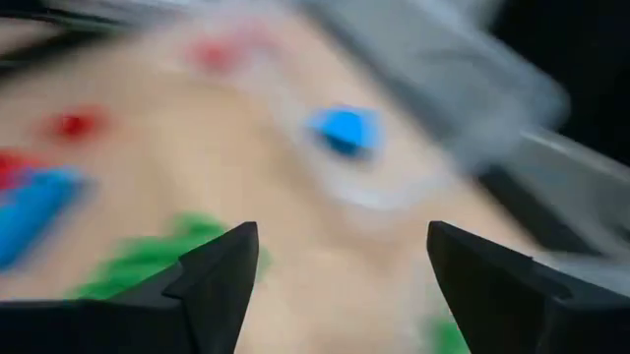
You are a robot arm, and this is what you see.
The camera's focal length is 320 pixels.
(1) Depth of pixel (480, 161) from the viewer? Measure in m.
Solution: 0.383 metres
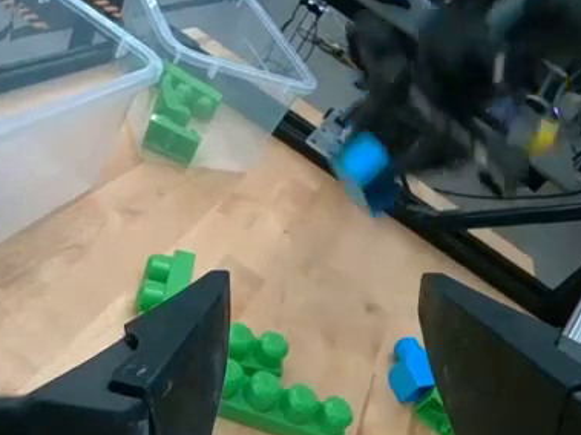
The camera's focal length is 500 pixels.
(2) Depth of pixel (92, 189) from the viewer? Measure in m.
Solution: 0.496 metres
